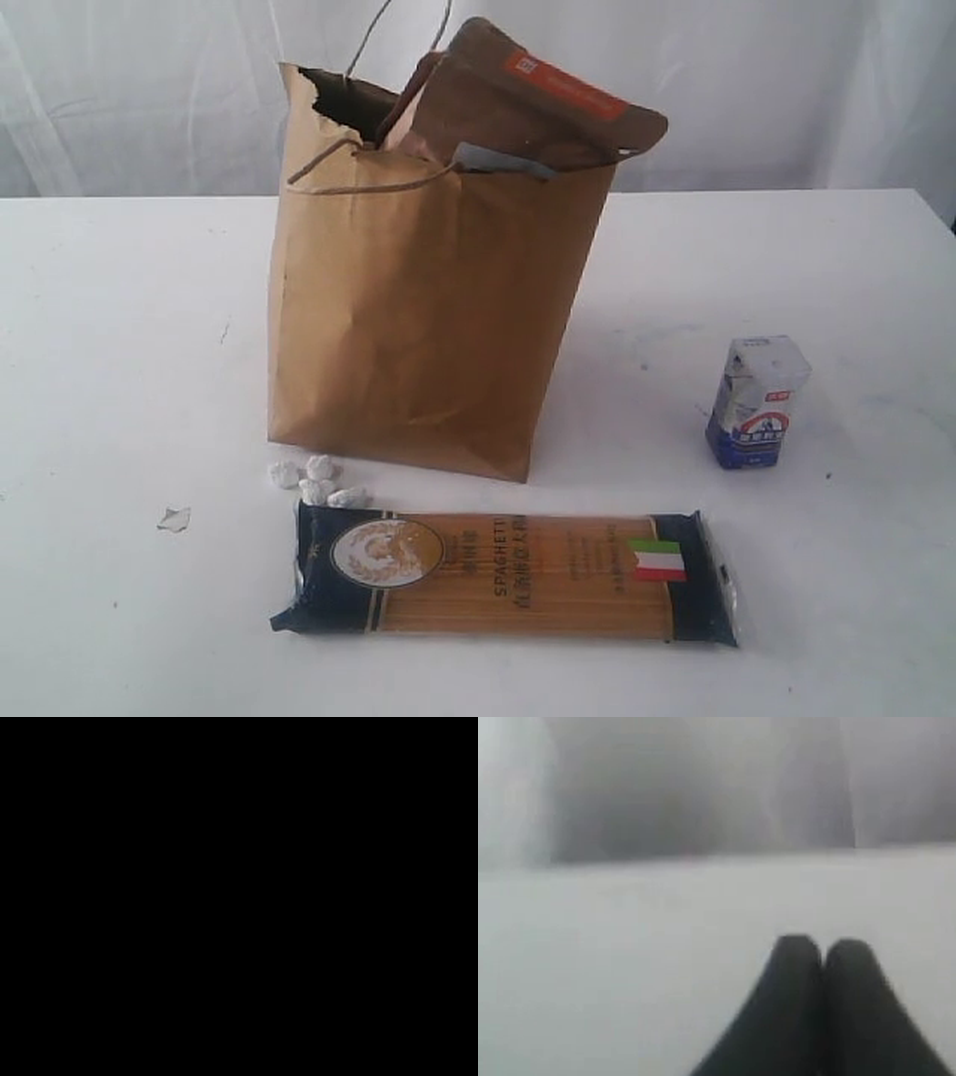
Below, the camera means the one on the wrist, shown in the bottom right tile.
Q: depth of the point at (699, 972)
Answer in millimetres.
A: 616 mm
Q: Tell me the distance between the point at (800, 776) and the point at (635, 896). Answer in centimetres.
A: 17.0 cm
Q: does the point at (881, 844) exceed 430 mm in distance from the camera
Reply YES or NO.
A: YES
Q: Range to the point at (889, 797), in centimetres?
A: 71.1 cm
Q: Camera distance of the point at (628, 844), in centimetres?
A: 77.4 cm
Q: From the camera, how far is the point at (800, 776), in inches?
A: 27.7 in
